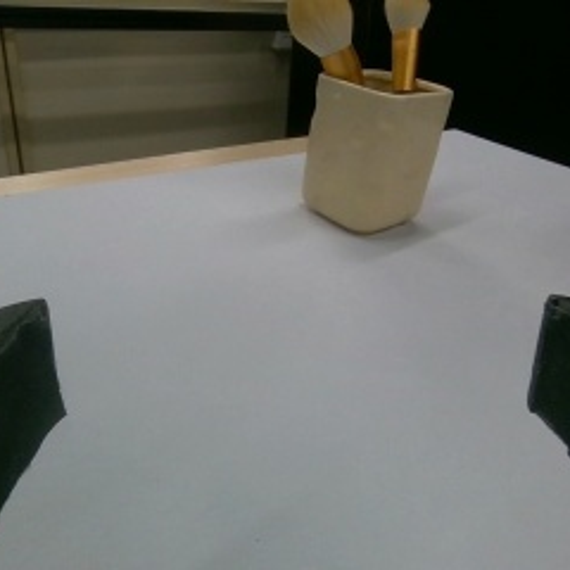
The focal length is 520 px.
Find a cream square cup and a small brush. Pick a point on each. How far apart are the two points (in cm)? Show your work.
Cream square cup: at (376, 129), depth ≈ 36.0 cm
Small brush: at (321, 29), depth ≈ 35.9 cm
Difference across the image ≈ 7.9 cm
Depth difference = 36.0 − 35.9 = 0.1 cm
Total distance = √(difference across the image² + depth difference²) = √(7.9² + 0.1²) = 7.9 cm
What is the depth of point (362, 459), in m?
0.222
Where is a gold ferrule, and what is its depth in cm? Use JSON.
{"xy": [407, 36], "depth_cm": 35.2}
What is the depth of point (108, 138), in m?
1.593
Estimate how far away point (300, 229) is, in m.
0.410
